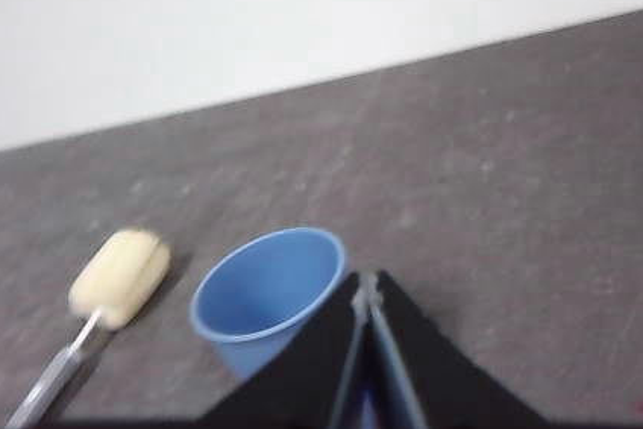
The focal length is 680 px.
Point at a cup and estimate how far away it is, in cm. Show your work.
Location: (267, 290)
Endpoints: (212, 343), (325, 231)
Span in the image = √((325 − 212)² + (343 − 231)²) = 159 px
True span ≈ 8.3 cm
Distance = focal length × true span ÷ span in the image = 680 × 8.3 ÷ 159 = 35.5 cm
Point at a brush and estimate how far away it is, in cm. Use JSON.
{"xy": [100, 310], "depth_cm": 53.0}
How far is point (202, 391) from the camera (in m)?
0.452
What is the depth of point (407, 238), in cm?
52.0
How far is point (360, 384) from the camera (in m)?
0.113
